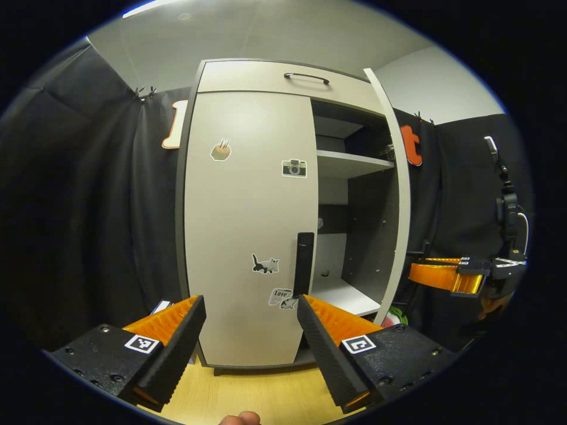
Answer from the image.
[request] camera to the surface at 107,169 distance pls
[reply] 17.6 in
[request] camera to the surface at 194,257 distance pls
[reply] 11.9 in
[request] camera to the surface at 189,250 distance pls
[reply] 11.8 in
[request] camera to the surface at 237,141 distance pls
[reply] 12.3 in
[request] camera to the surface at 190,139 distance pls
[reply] 11.5 in
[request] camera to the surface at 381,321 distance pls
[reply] 15.0 in
